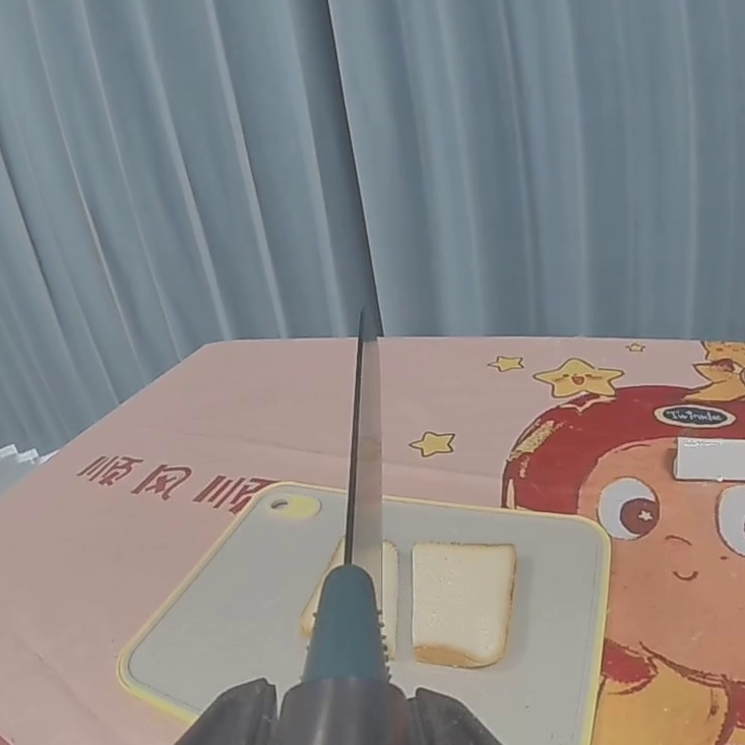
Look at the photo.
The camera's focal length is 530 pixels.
Give me the direct distance from the bread near column 464, row 583 to the grey cutting board near column 228, row 627.
(a) 7.2 cm
(b) 14.0 cm
(c) 27.3 cm
(d) 3.7 cm
b

width check, the bread near column 464, row 583 vs 8.9 cm: is it wider
(a) Yes
(b) No
b

How far is the grey cutting board near column 228, row 627 from me, looking through this camera?
(a) 29.8 cm
(b) 47.4 cm
a

